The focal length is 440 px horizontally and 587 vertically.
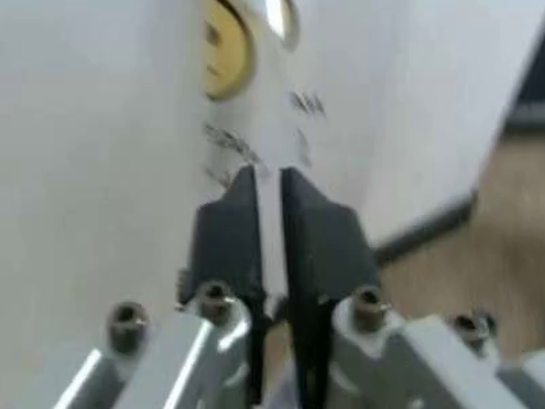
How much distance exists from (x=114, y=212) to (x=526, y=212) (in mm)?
822

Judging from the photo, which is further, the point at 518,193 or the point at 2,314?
the point at 518,193

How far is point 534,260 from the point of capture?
2.782ft

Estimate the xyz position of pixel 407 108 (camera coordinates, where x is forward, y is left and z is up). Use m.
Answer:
(0.595, -0.175, 0.095)

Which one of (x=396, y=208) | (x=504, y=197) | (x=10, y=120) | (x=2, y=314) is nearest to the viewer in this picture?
(x=10, y=120)

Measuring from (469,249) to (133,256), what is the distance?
636mm

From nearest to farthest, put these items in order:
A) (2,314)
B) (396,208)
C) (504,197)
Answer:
(2,314), (396,208), (504,197)

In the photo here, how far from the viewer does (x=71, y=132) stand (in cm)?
36.0

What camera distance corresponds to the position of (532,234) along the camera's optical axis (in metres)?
0.885

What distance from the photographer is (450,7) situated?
53.6cm

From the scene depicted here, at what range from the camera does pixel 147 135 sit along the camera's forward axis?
0.402 m

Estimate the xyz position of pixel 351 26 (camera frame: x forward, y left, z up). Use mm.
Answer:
(394, -68, 117)

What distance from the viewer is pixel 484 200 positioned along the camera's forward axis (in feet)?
3.033

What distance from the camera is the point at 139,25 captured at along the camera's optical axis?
1.132 ft

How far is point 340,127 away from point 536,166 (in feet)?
2.435

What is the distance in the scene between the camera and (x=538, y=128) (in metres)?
1.084

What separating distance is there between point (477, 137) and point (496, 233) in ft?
0.673

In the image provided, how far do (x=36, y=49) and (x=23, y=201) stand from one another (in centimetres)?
11.0

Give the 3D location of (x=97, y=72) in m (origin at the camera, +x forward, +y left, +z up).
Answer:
(0.346, 0.143, 0.080)

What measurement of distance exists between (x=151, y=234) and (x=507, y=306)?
24.38 inches

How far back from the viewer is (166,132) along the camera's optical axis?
41.2cm

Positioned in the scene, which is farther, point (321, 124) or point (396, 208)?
point (396, 208)

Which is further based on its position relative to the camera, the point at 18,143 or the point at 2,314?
the point at 2,314
